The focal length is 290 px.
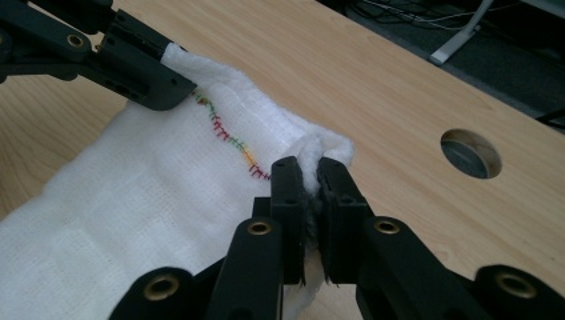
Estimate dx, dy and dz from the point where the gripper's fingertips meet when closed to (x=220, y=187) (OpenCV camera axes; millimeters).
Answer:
(-33, 5, 4)

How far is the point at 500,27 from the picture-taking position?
163.3 centimetres

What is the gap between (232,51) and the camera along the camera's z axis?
0.270 meters

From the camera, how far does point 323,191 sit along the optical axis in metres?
0.087

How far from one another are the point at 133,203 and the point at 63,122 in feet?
0.417

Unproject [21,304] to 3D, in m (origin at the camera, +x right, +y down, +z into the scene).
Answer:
(-0.095, 0.053, 0.106)

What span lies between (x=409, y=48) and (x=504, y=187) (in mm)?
1491

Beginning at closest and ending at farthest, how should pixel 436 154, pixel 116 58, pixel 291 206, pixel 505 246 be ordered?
pixel 291 206, pixel 116 58, pixel 505 246, pixel 436 154

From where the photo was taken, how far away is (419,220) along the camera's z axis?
0.193 meters

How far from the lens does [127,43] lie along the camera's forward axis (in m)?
0.121

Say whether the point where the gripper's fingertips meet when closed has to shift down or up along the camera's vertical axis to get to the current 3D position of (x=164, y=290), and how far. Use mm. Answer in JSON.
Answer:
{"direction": "down", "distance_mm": 19}

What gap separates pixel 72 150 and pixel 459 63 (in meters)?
1.693

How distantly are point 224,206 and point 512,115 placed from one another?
28.8cm

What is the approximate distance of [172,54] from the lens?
133mm

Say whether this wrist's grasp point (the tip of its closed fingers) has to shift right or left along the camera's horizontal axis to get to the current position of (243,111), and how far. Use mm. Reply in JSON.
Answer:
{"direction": "left", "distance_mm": 26}

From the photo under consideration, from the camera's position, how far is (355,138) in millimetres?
228

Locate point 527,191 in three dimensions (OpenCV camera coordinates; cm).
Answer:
(18.6, 2.4, 21.8)

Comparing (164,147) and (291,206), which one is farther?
(164,147)

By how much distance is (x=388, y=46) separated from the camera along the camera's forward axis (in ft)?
1.003

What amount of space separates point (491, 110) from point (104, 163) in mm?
312

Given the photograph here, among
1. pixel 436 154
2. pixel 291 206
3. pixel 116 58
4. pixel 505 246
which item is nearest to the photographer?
pixel 291 206

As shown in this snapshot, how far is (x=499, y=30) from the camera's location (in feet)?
5.347

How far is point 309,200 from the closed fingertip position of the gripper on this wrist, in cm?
2.0

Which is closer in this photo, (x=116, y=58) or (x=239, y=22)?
(x=116, y=58)

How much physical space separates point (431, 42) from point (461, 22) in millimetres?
285

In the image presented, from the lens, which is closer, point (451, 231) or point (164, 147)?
point (164, 147)

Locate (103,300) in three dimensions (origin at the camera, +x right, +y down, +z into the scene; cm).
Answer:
(-6.6, 5.2, 10.5)
